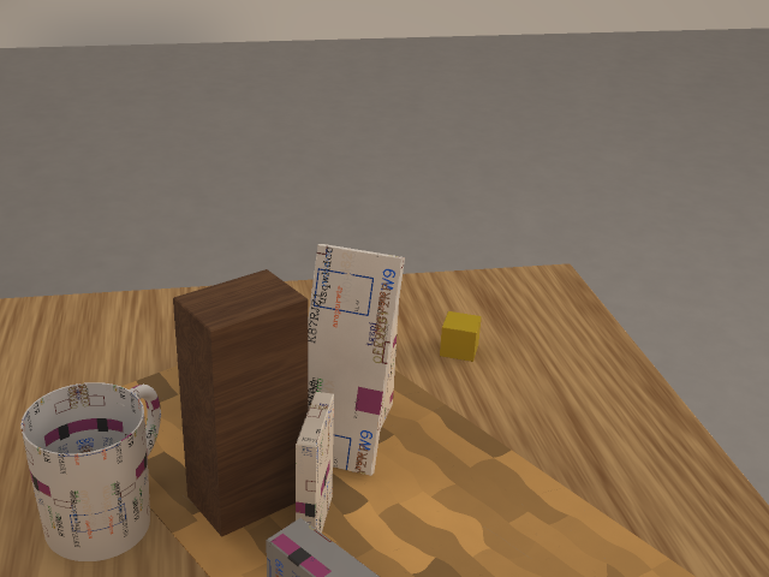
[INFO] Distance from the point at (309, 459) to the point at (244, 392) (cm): 6.0 centimeters
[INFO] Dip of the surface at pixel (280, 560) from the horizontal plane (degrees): 89°
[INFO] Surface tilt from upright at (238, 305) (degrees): 90°
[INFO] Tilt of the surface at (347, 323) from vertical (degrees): 21°
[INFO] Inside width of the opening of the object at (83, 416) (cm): 7.7 centimeters
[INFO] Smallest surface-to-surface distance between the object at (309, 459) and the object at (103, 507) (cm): 10.3 centimeters
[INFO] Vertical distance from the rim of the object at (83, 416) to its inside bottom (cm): 9.0 centimeters
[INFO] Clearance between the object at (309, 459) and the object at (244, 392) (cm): 0.4 centimeters
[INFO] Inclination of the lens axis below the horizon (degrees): 29°
